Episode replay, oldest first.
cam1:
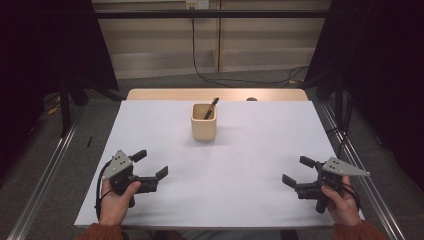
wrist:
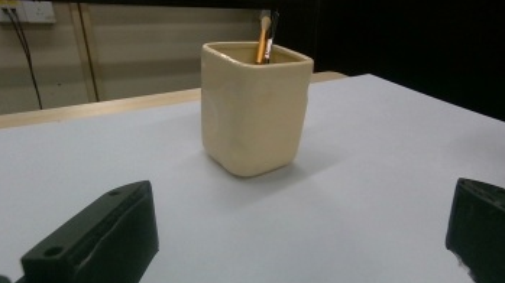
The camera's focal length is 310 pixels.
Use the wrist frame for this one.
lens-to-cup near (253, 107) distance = 25.6 centimetres
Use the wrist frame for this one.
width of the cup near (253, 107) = 9.8 centimetres
